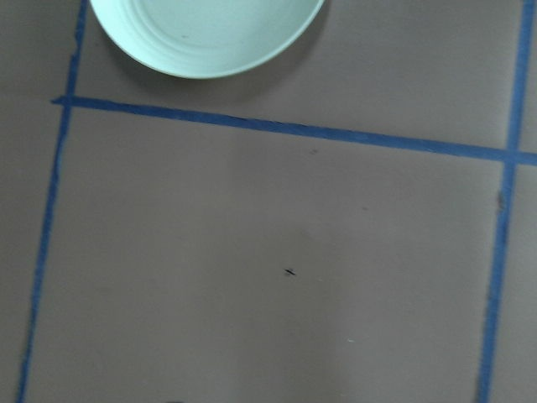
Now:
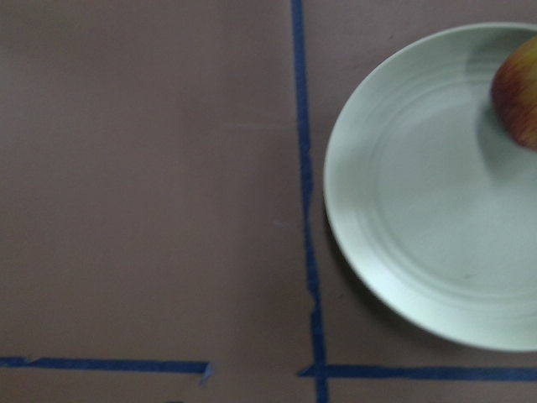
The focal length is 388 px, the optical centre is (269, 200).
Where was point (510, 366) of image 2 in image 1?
[202, 111]
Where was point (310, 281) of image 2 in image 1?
[77, 31]
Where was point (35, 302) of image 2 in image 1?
out of view
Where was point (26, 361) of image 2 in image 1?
out of view
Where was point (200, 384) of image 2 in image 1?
out of view
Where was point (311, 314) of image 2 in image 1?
[71, 56]
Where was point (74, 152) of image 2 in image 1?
out of view
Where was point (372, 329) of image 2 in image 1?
[112, 73]
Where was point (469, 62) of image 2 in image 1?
out of view
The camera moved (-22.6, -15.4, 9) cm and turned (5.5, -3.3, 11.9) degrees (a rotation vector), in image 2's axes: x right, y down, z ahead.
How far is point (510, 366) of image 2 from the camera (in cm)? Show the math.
Match in image 1: (202, 111)
Lens distortion: small
Corrected for the turn = (202, 111) rotated by (-5.5, 3.3, -11.9) degrees = (213, 163)
Disparity in x = 213 - 510 = -297 px
Pixels from centre = 213 - 269 = -56 px
Depth = (focal length * move right - pixels from centre * move ahead) / disparity = (388 * (-22.6) - (-56) * 9) / (-297) = (-8768.8 - (-504)) / (-297) = -8264.8 / (-297) = 27.8 cm
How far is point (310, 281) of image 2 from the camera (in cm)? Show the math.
Match in image 1: (77, 31)
Lens distortion: small
Corrected for the turn = (77, 31) rotated by (-5.5, 3.3, -11.9) degrees = (84, 115)
Disparity in x = 84 - 310 = -226 px
Pixels from centre = 84 - 269 = -185 px
Depth = (focal length * move right - pixels from centre * move ahead) / disparity = (388 * (-22.6) - (-185) * 9) / (-226) = (-8768.8 - (-1665)) / (-226) = -7103.8 / (-226) = 31.4 cm
